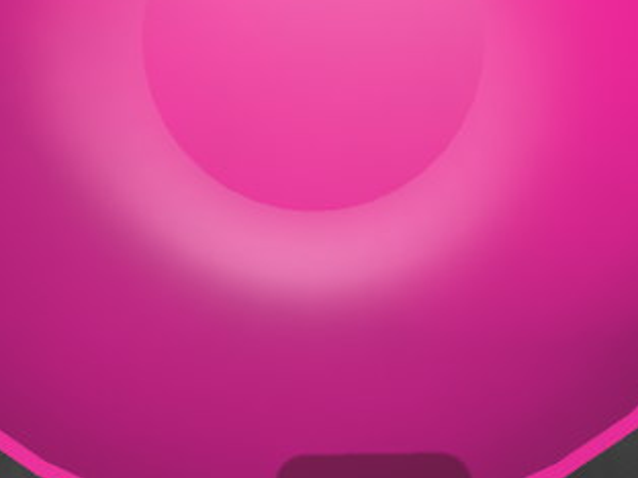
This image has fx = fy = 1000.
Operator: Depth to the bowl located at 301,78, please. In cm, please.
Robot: Depth: 22.8 cm.
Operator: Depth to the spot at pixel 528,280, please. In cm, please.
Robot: Depth: 21.9 cm.
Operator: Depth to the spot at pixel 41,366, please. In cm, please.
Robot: Depth: 20.8 cm.
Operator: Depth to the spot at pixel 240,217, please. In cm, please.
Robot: Depth: 23.1 cm.
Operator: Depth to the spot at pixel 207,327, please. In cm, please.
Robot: Depth: 22.5 cm.
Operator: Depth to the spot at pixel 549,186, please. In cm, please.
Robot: Depth: 22.2 cm.
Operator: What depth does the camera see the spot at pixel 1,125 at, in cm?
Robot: 22.0 cm from the camera.
